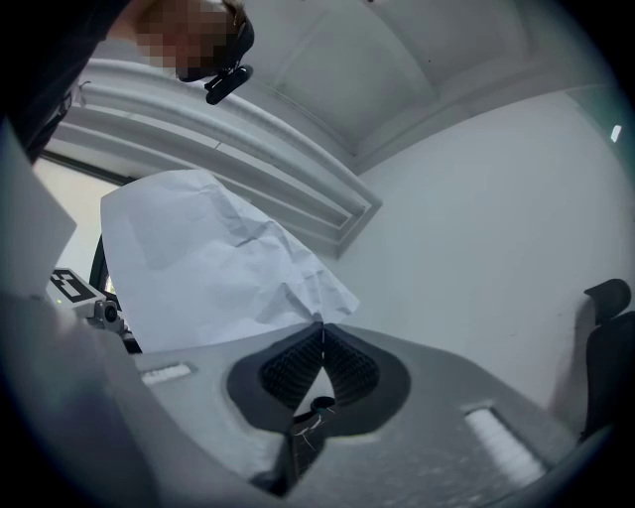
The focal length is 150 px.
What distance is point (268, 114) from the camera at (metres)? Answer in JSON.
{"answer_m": 0.636}
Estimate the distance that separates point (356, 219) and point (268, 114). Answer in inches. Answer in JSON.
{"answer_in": 45.3}
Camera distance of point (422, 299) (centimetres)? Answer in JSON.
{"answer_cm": 81.1}
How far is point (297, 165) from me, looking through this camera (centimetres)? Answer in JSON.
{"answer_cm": 98.7}
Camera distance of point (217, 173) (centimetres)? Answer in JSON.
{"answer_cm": 91.1}
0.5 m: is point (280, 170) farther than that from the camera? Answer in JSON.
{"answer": true}
